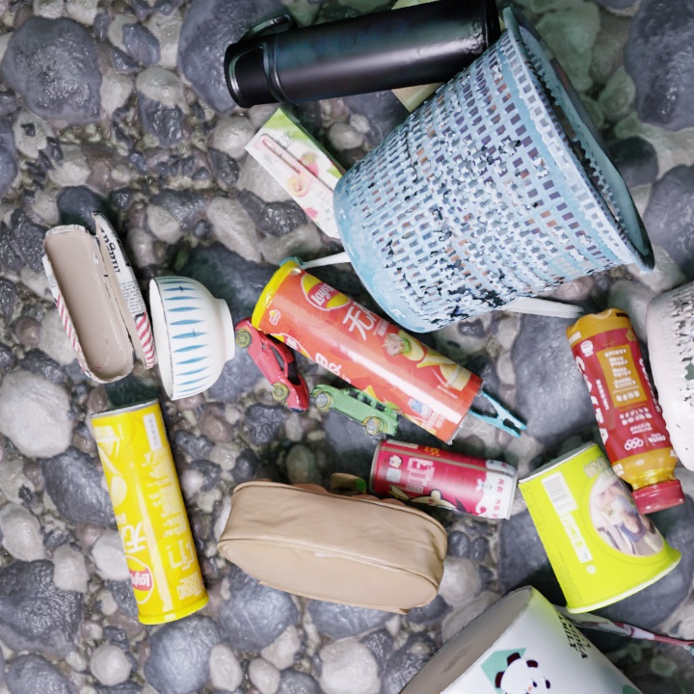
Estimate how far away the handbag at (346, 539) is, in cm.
82.1
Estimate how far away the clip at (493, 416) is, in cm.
83.5
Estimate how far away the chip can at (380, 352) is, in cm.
81.8
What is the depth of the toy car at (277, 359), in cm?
85.2
